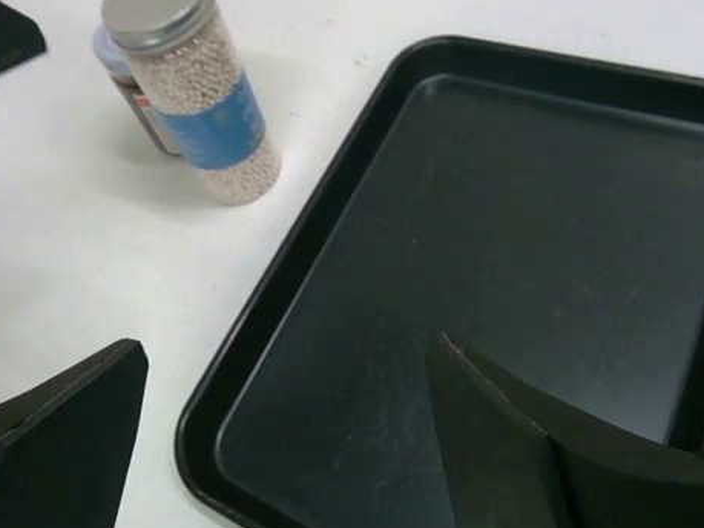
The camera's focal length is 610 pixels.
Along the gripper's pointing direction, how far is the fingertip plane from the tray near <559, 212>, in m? approximately 0.177 m
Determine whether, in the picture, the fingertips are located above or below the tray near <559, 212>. below
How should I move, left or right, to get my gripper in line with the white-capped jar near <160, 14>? left
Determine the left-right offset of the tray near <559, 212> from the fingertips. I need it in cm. right 15.8 cm
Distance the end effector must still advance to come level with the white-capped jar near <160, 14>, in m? approximately 0.210 m
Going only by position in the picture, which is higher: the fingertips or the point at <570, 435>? the fingertips
